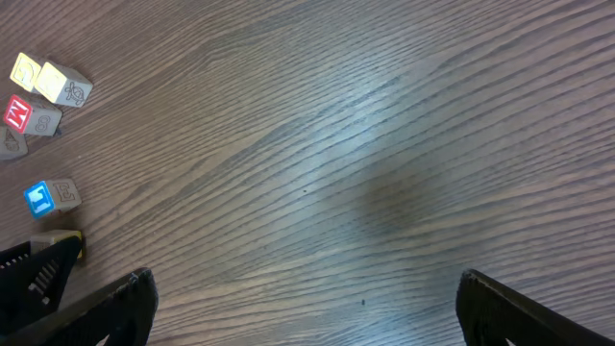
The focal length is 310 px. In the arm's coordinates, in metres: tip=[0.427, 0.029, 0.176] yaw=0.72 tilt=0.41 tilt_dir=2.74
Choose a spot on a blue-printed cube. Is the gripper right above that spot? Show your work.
Blue-printed cube: pixel (52, 196)
Spot straight below the gripper: (345, 199)
Gap right in the image ≈ -0.287 m
Gap up in the image ≈ -0.003 m
Image right, in the arm's axes = (cos(yaw), sin(yaw)) = (cos(0.72), sin(0.72)) = (0.752, 0.659)
Image up, in the arm's axes = (-sin(yaw), cos(yaw)) = (-0.659, 0.752)
Move = gap right * image right + gap up * image up = -0.287 * (0.752, 0.659) + (-0.003) * (-0.659, 0.752) = (-0.214, -0.191) m
Goal = tip + move = (0.427, 0.029) + (-0.214, -0.191) = (0.213, -0.162) m
Length of the move = sqrt((-0.214)^2 + (-0.191)^2) = 0.287 m
Lined up (within 0.02 m)? 0.287 >= 0.02, so no
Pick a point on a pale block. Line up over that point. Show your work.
Pale block: pixel (29, 63)
Spot straight below the gripper: (345, 199)
Gap right in the image ≈ -0.307 m
Gap up in the image ≈ 0.127 m
Image right, in the arm's axes = (cos(yaw), sin(yaw)) = (cos(0.72), sin(0.72)) = (0.752, 0.659)
Image up, in the arm's axes = (-sin(yaw), cos(yaw)) = (-0.659, 0.752)
Move = gap right * image right + gap up * image up = -0.307 * (0.752, 0.659) + 0.127 * (-0.659, 0.752) = (-0.315, -0.107) m
Goal = tip + move = (0.427, 0.029) + (-0.315, -0.107) = (0.112, -0.078) m
Length of the move = sqrt((-0.315)^2 + (-0.107)^2) = 0.333 m
Lined up before the move (within 0.02 m)? 0.333 >= 0.02, so no
